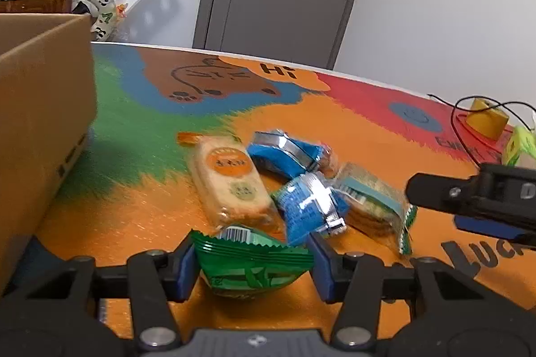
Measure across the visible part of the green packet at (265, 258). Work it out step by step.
Actual span: about 4.4 cm
Endpoints: (200, 266), (310, 254)
Apparent span = sqrt((310 - 200)^2 + (266 - 254)^2) = 111 px
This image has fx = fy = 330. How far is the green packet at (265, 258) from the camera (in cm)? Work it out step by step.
Distance from the camera = focal length * actual span / apparent span = 330 * 4.4 / 111 = 13.1 cm
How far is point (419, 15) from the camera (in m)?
1.198
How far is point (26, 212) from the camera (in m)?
0.133
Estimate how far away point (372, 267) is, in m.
0.095
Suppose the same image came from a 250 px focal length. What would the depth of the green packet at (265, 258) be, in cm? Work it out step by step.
Distance from the camera = focal length * actual span / apparent span = 250 * 4.4 / 111 = 9.9 cm
